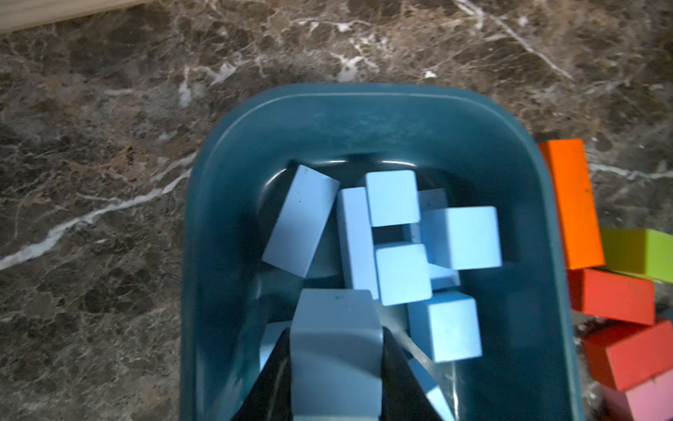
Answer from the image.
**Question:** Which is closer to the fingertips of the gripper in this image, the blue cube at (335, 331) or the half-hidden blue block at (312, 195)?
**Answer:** The blue cube

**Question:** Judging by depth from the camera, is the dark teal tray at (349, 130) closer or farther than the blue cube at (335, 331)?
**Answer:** Farther

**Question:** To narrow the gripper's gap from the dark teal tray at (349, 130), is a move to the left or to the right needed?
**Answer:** Right

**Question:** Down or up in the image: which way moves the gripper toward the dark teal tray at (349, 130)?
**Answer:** Up

